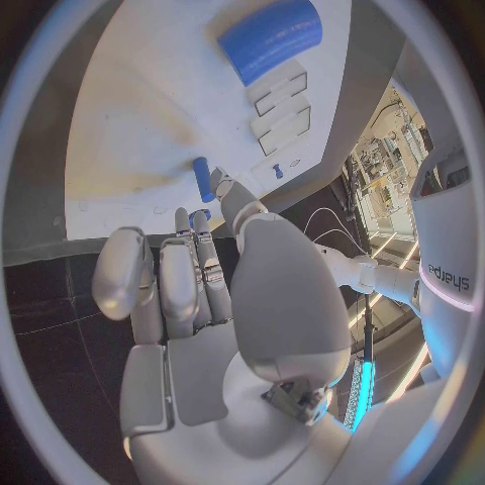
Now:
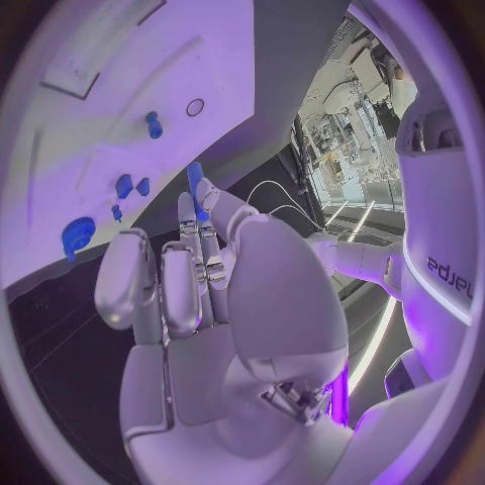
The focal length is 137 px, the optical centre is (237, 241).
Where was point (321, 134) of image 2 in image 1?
[371, 159]
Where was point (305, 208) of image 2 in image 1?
[353, 235]
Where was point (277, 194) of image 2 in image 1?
[330, 220]
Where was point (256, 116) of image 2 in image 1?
[320, 161]
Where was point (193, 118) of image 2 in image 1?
[289, 166]
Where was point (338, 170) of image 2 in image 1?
[388, 198]
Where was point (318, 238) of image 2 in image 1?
[360, 259]
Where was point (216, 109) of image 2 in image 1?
[301, 161]
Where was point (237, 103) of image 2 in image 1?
[313, 156]
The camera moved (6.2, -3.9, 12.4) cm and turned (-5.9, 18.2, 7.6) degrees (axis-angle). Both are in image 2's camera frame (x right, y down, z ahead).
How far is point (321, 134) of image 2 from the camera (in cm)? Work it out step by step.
Same point in image 1: (371, 159)
Lens distortion: too large to triangulate
Depth ≈ 255.4 cm
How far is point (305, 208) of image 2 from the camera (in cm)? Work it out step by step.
Same point in image 1: (353, 235)
Lens distortion: too large to triangulate
Depth ≈ 65.0 cm
